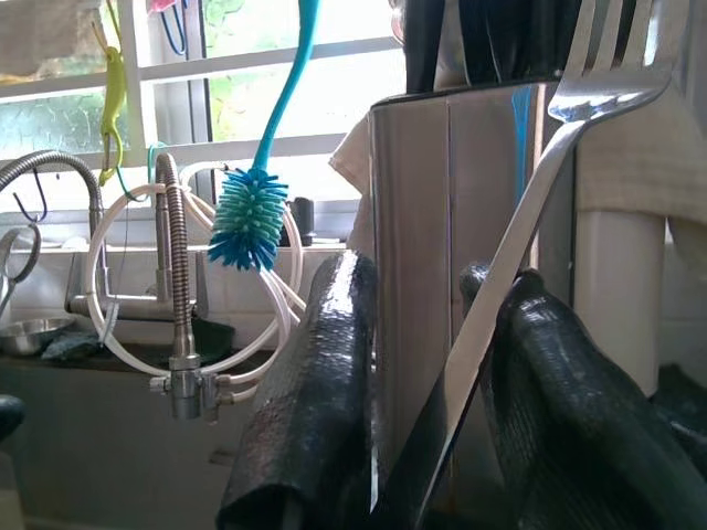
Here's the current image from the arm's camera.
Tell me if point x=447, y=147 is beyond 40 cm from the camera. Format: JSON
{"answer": false}
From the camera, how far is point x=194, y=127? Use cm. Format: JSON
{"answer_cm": 61.7}
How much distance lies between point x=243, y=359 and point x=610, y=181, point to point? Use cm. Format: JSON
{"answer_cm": 39.0}
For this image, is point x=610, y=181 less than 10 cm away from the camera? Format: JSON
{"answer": false}
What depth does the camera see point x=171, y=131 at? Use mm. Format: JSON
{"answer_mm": 616}
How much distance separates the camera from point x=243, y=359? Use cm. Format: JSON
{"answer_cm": 48.8}
